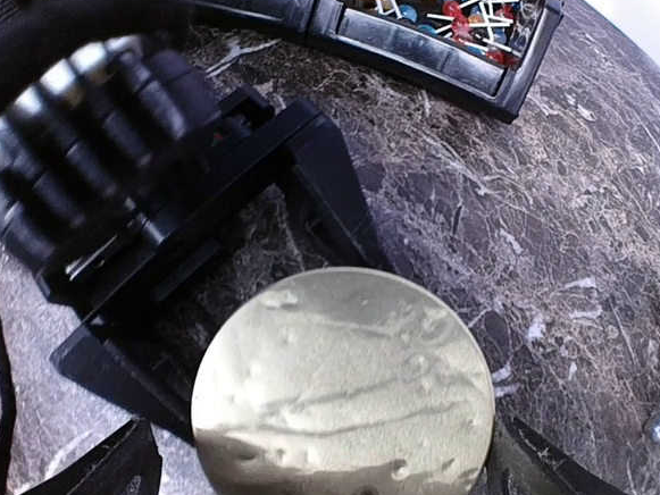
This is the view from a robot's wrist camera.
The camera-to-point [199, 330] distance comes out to 17 cm.
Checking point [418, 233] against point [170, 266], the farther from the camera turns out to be point [418, 233].
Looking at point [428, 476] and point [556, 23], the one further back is point [556, 23].
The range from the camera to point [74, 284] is 11 cm.
